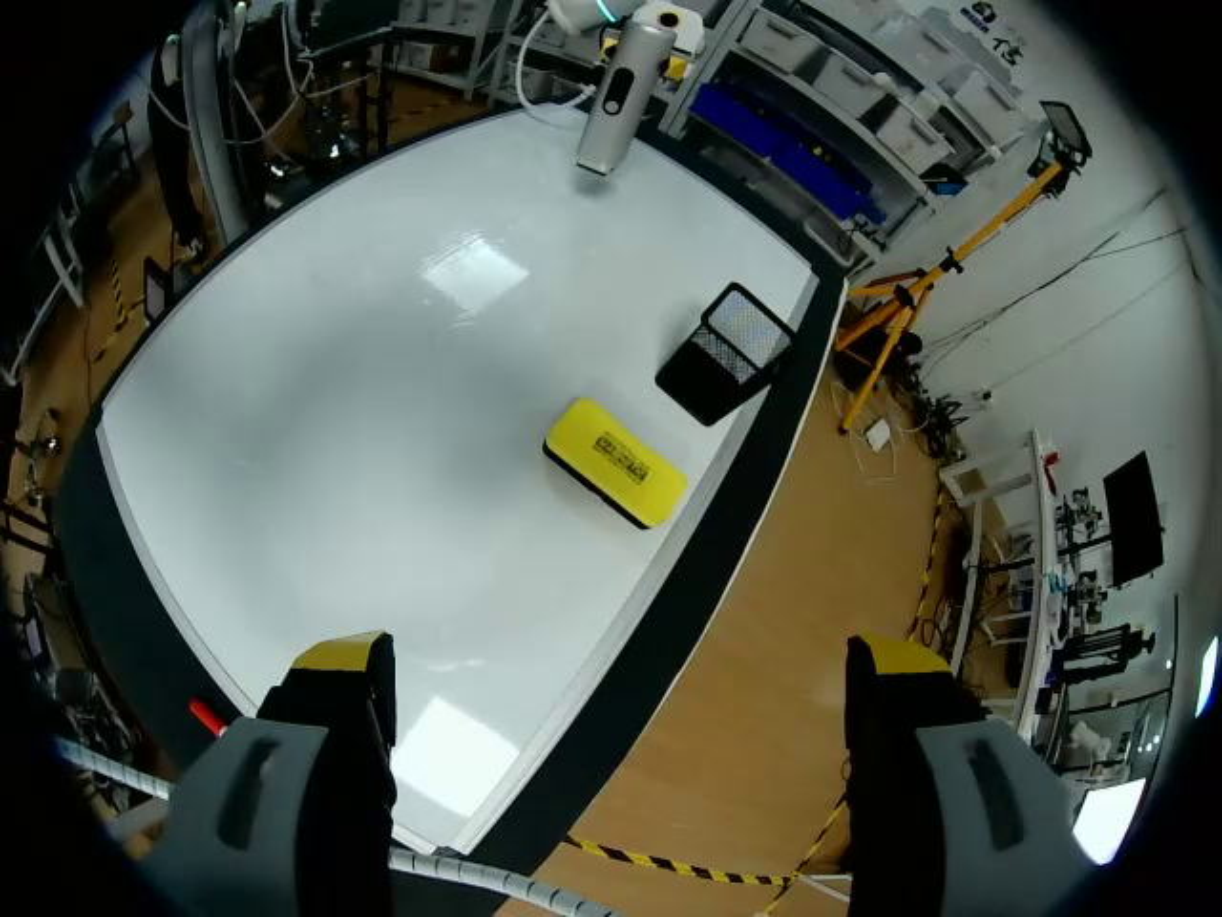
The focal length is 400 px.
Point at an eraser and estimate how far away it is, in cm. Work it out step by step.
Position in the image: (615, 461)
Edge pixels: (559, 419), (677, 510)
Size in the image = sqrt((677 - 559)^2 + (510 - 419)^2) = 149 px
Real size: about 11.2 cm
Depth = focal length * real size / size in the image = 400 * 11.2 / 149 = 30.1 cm
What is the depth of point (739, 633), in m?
1.188
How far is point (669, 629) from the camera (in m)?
0.305
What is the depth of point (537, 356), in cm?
33.7
